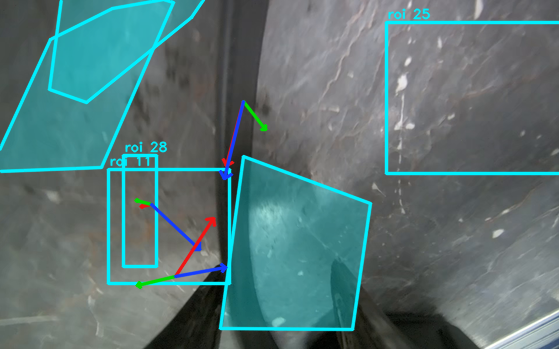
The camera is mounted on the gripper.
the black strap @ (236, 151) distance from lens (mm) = 85
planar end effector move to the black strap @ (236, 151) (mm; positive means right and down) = [-18, -56]
